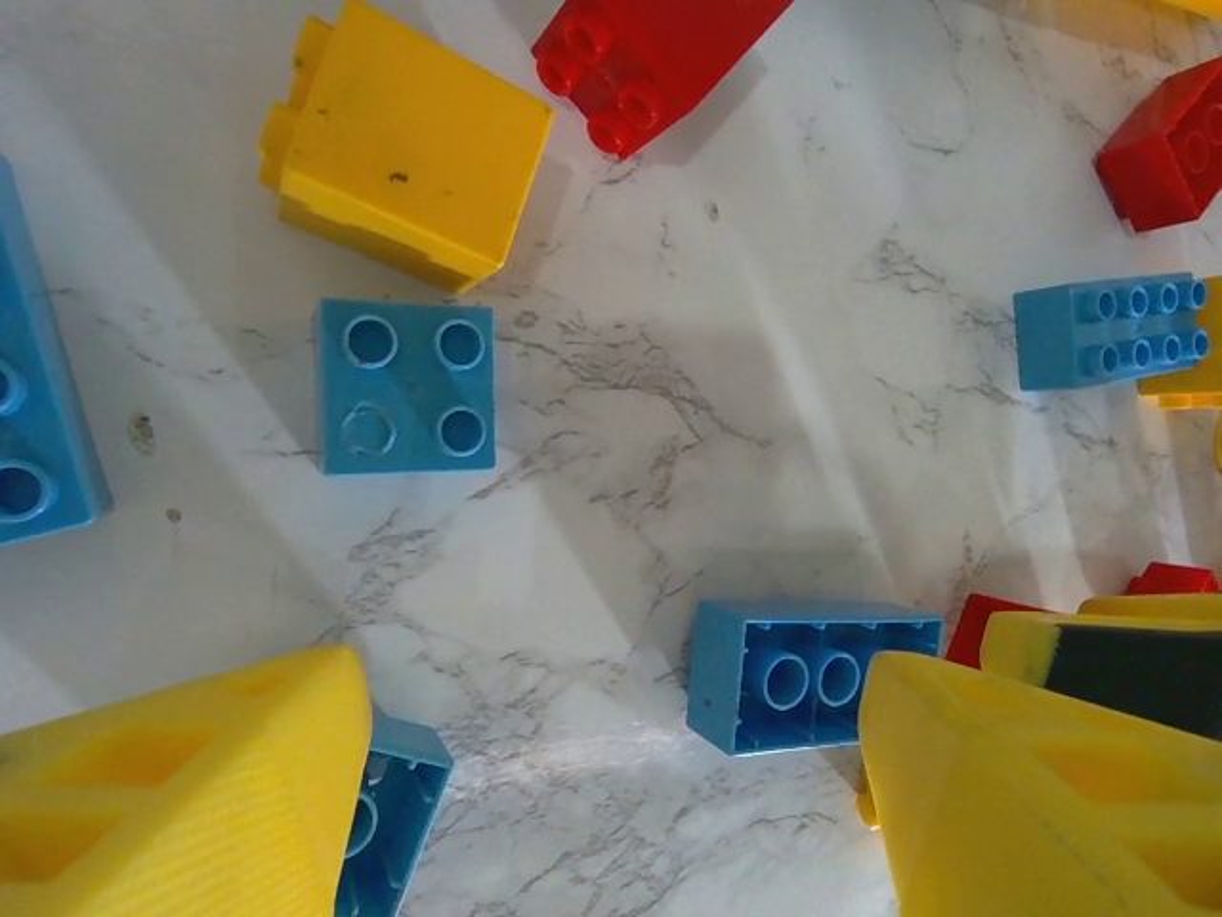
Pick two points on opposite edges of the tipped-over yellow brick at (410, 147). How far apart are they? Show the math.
Real size ~ 4.3 cm
Endpoints: (290, 95), (526, 198)
Size in the image = sqrt((526 - 290)**2 + (198 - 95)**2) = 257 px
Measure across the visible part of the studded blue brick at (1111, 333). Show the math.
Real size ~ 2.9 cm
Endpoints: (1106, 281), (1117, 378)
Size in the image = sqrt((1117 - 1106)**2 + (378 - 281)**2) = 98 px
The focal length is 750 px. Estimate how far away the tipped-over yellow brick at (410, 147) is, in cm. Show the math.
Distance = focal length * real size / size in the image = 750 * 4.3 / 257 = 12.5 cm
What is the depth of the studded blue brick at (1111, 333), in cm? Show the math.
Distance = focal length * real size / size in the image = 750 * 2.9 / 98 = 22.2 cm
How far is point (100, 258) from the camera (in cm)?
13.3
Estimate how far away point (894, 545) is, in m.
0.22
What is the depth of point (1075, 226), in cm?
24.6
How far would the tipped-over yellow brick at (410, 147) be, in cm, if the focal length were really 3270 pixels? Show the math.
Distance = focal length * real size / size in the image = 3270 * 4.3 / 257 = 54.7 cm
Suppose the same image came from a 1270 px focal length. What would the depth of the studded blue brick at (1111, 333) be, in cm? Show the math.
Distance = focal length * real size / size in the image = 1270 * 2.9 / 98 = 37.6 cm
